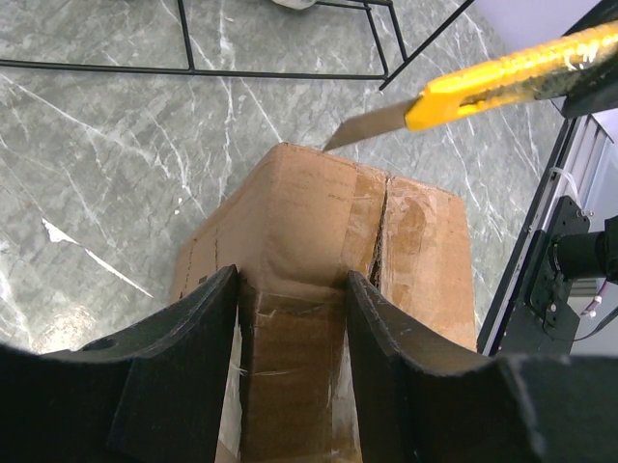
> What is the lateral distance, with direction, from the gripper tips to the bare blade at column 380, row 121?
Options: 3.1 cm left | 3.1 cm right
3.1 cm right
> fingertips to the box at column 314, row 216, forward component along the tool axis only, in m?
0.012 m
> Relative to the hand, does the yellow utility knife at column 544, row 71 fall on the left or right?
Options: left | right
right
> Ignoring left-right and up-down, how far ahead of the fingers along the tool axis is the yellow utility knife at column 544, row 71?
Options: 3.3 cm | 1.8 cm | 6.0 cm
3.3 cm
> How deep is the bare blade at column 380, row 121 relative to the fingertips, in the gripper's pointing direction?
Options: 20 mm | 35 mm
35 mm
